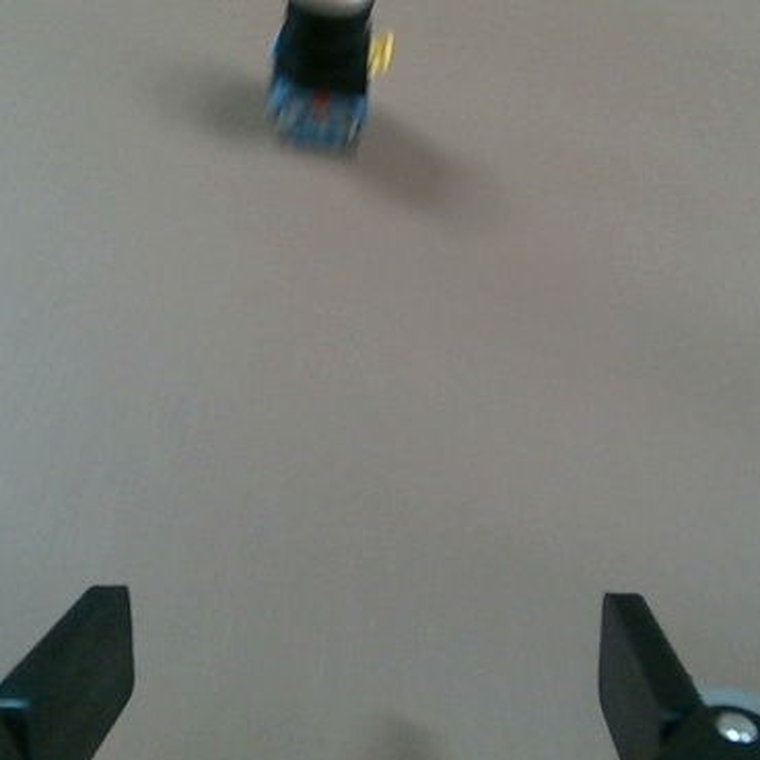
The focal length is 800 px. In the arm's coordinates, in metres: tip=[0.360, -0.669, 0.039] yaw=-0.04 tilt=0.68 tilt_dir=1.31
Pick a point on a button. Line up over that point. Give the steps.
Button: pixel (332, 21)
Spot straight below the gripper: (349, 678)
Offset right in the picture ≈ -0.016 m
Offset up in the picture ≈ 0.191 m
Picture right, in the arm's axes = (cos(yaw), sin(yaw)) = (cos(-0.04), sin(-0.04)) = (0.999, -0.040)
Picture up, in the arm's axes = (-sin(yaw), cos(yaw)) = (0.040, 0.999)
Move = offset right × picture right + offset up × picture up = -0.016 × (0.999, -0.040) + 0.191 × (0.040, 0.999) = (-0.008, 0.191) m
New position = tip + move = (0.360, -0.669) + (-0.008, 0.191) = (0.352, -0.478) m
Distance to move = √((-0.008)² + 0.191²) = 0.191 m
Lined up to begin with (within 0.02 m)? 0.191 ≥ 0.02, so no
